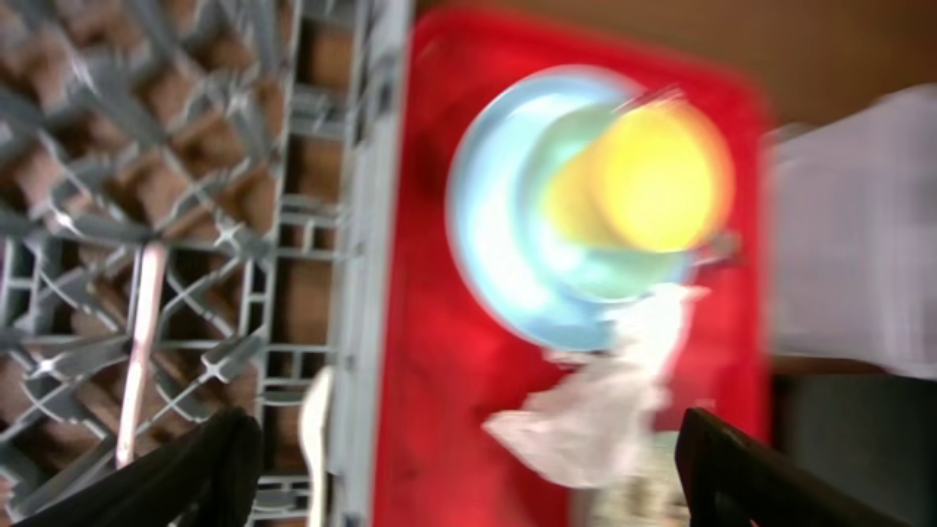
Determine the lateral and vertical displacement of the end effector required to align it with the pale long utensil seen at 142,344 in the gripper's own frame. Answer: You'd move 14.9 cm to the left and 5.6 cm down.
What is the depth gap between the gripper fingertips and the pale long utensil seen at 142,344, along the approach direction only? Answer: 10.7 cm ahead.
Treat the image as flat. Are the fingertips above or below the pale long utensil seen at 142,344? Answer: The fingertips appear below the pale long utensil seen at 142,344 in the image.
